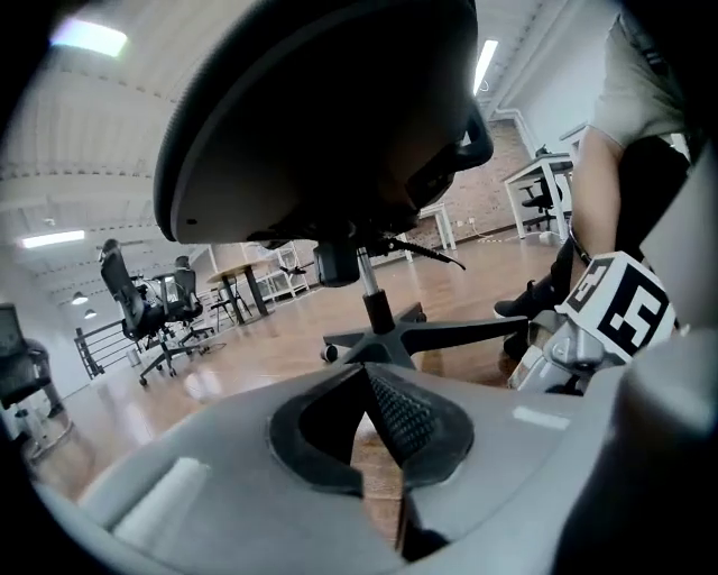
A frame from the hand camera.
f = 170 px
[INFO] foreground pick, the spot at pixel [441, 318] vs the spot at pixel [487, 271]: The spot at pixel [441, 318].
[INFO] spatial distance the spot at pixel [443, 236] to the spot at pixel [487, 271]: 2.20m.
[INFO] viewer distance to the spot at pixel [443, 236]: 2.96m.
